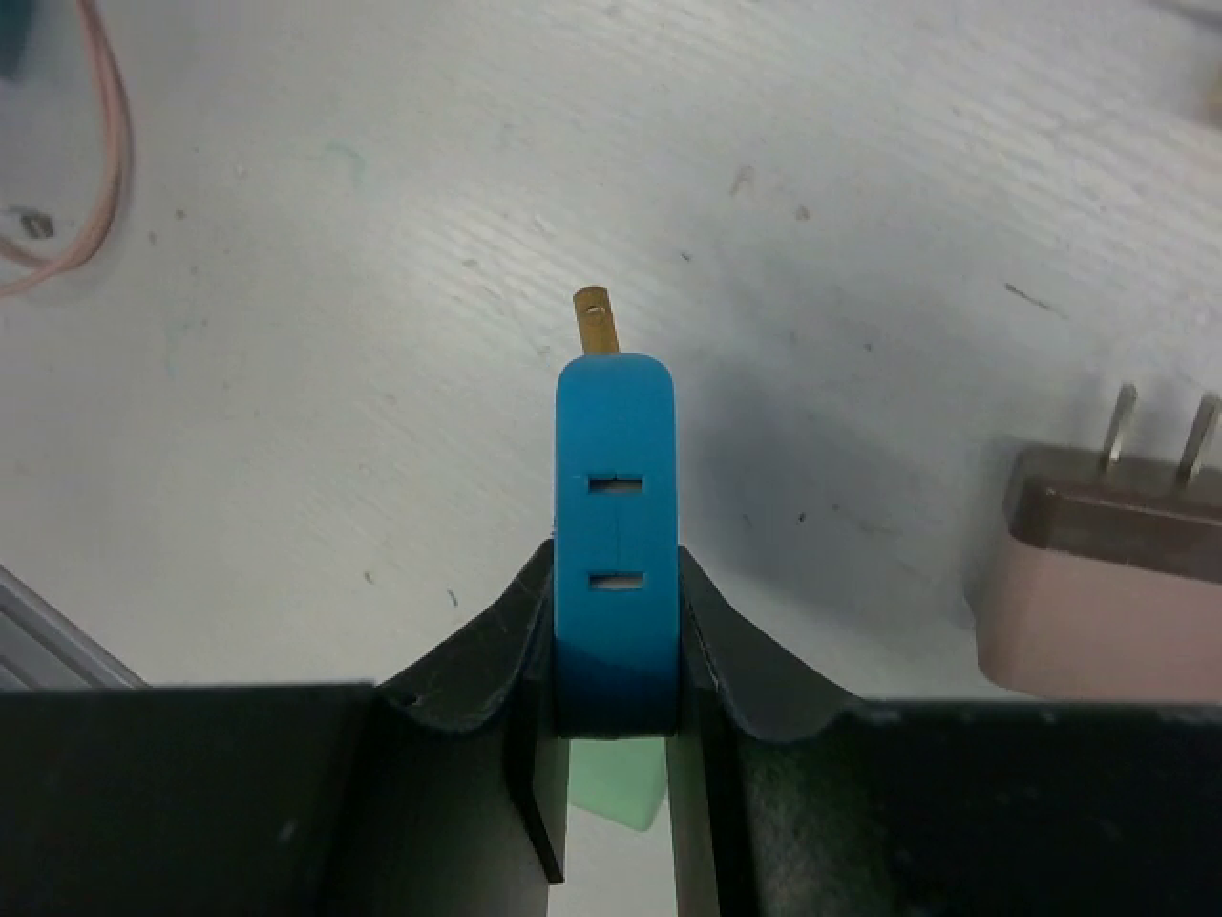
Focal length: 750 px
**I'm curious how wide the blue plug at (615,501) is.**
Something like 1.6 centimetres.

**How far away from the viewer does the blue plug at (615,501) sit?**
It's 10.2 centimetres away.

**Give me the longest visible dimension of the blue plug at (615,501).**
I'd guess 5.2 centimetres.

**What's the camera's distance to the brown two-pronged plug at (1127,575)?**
It's about 13.1 centimetres away.

